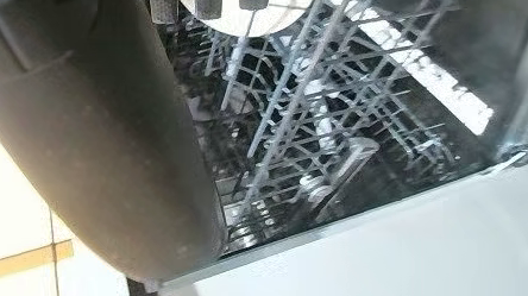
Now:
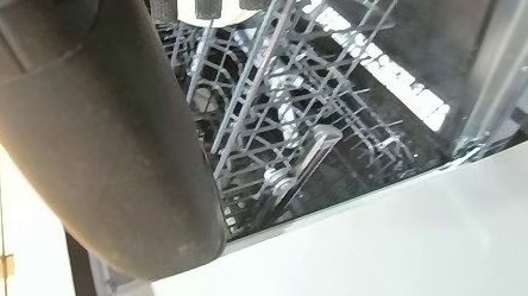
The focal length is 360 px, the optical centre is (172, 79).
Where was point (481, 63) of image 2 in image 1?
[522, 72]
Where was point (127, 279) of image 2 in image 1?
[173, 276]
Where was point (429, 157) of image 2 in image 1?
[472, 160]
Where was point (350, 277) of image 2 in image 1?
[385, 280]
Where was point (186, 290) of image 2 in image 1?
[226, 288]
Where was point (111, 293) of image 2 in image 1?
[158, 288]
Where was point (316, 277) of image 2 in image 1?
[352, 279]
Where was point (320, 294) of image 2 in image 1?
[355, 295]
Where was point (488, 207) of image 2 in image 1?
out of view
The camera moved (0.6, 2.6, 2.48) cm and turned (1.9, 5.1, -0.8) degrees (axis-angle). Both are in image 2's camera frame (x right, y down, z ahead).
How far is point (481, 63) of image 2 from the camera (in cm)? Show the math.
Match in image 1: (522, 72)
Lens distortion: small
Corrected for the turn = (522, 72) rotated by (-1.9, -5.1, 0.8) degrees = (465, 88)
Shift in y = 88 − 63 = 25 px
Pixels from centre = 88 − 79 = 9 px
Depth = (focal length × move down − pixels from centre × move ahead) ÷ shift = (360 × 2.6 − 9 × 2.48) ÷ 25 = (936 − 22.32) ÷ 25 = 913.68 ÷ 25 = 36.5 cm
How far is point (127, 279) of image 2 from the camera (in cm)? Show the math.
Match in image 1: (173, 276)
Lens distortion: small
Corrected for the turn = (173, 276) rotated by (-1.9, -5.1, 0.8) degrees = (138, 292)
Shift in y = 292 − 279 = 13 px
Pixels from centre = 292 − 79 = 213 px
Depth = (focal length × move down − pixels from centre × move ahead) ÷ shift = (360 × 2.6 − 213 × 2.48) ÷ 13 = (936 − 528.24) ÷ 13 = 407.76 ÷ 13 = 31.4 cm
